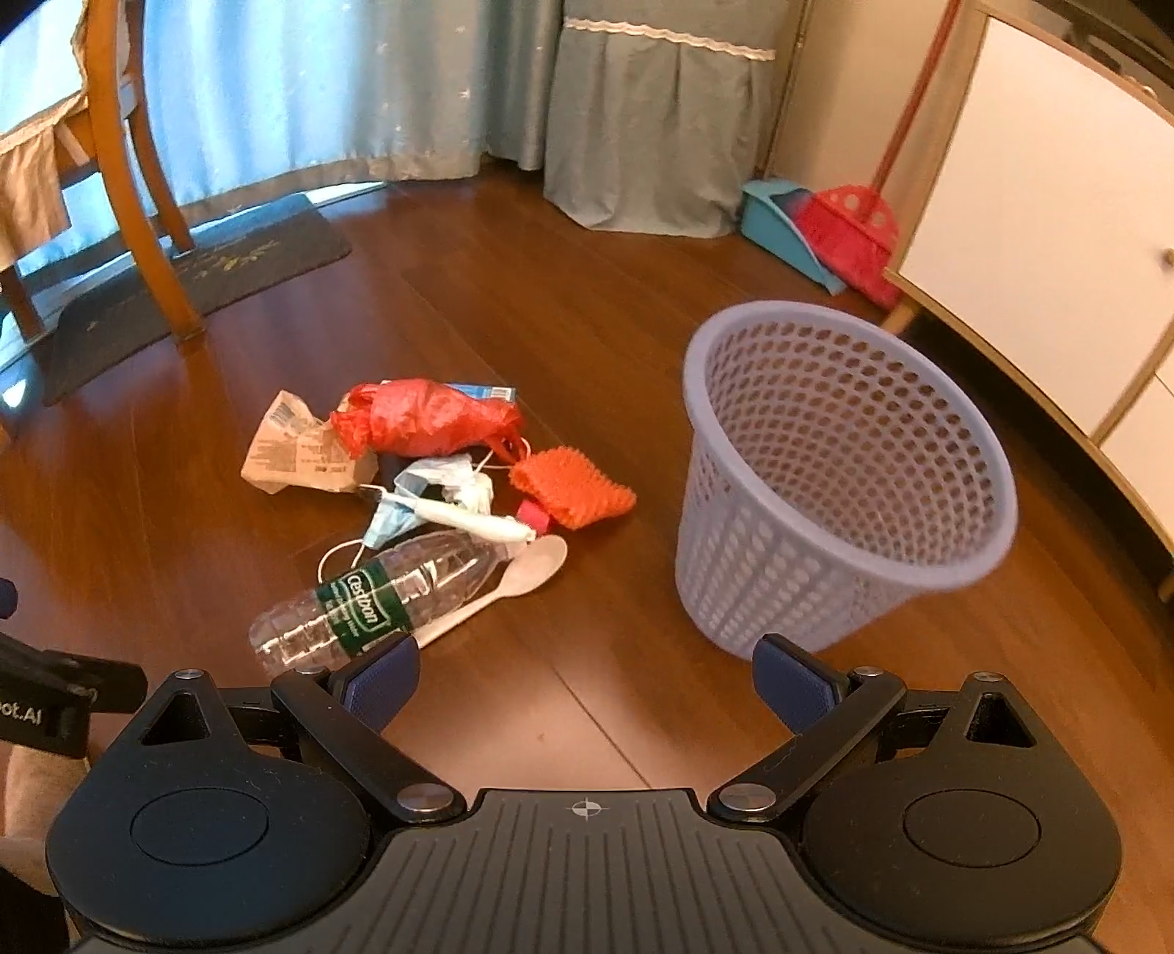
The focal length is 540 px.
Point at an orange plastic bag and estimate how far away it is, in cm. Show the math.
Position in the image: (409, 419)
Endpoints: (425, 456), (427, 380)
Span in pixels = √((427 - 425)² + (456 - 380)²) = 76 px
Real span ≈ 7.1 cm
Distance from the camera = focal length × real span / span in pixels = 540 × 7.1 / 76 = 50.4 cm
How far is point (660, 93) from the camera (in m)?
0.72
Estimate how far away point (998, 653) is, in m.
0.41
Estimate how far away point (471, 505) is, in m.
0.47
